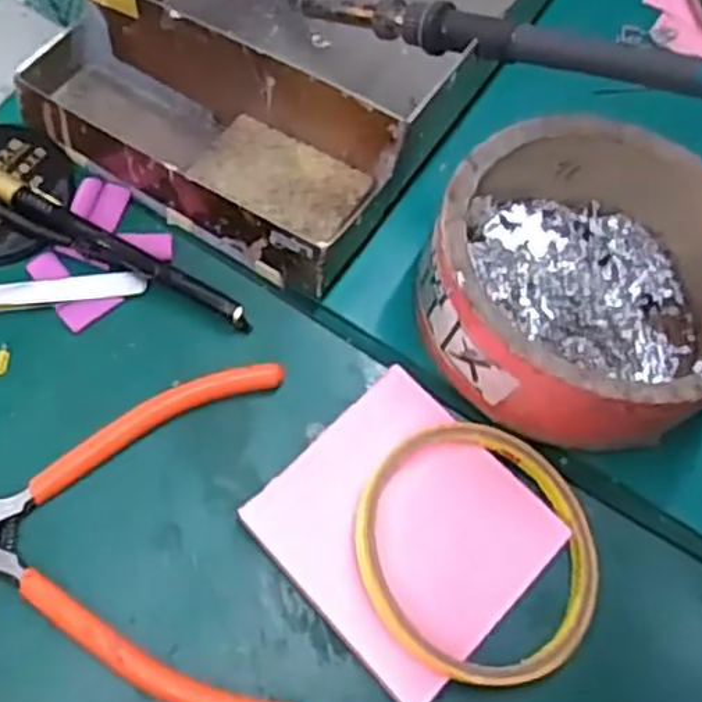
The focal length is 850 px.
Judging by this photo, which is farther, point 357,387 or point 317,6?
point 317,6

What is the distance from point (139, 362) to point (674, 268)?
9.05 inches

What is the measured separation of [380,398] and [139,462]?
0.310 feet

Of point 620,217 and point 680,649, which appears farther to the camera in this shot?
point 620,217

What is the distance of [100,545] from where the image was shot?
306mm

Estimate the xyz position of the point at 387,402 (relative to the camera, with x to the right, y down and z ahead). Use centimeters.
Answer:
(1.2, 1.8, 33.5)

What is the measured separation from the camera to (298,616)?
1.017ft

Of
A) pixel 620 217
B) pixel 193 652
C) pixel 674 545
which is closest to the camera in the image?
pixel 193 652

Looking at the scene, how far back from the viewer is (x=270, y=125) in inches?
13.92

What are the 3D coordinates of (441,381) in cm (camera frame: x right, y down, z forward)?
(3.4, 1.0, 34.8)

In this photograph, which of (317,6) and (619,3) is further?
(619,3)

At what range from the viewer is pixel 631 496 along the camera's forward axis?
34.5 cm

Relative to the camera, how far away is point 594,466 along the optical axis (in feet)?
1.134

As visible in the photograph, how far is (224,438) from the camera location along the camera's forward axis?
0.330 m

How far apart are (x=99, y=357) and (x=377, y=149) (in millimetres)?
139

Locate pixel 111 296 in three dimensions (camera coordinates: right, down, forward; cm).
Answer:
(-10.1, -2.3, 34.6)

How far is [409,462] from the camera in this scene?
1.067 ft

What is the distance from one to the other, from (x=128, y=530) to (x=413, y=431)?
0.361 feet

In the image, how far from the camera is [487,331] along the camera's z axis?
310 mm

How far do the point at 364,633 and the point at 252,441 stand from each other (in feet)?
0.255

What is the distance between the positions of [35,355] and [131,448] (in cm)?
5.7

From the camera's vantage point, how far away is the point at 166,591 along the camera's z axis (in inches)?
11.99

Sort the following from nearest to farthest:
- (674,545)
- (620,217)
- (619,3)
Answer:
(674,545) → (620,217) → (619,3)
